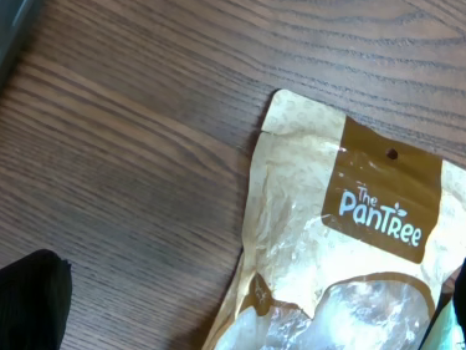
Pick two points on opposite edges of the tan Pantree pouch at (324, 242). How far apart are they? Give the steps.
True span ≈ 12.3 cm
Endpoints: (243, 221), (448, 275)
Apparent span = √((448 − 243)² + (275 − 221)²) = 212 px
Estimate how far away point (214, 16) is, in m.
0.229
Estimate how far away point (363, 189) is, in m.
0.215
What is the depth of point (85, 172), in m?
0.230
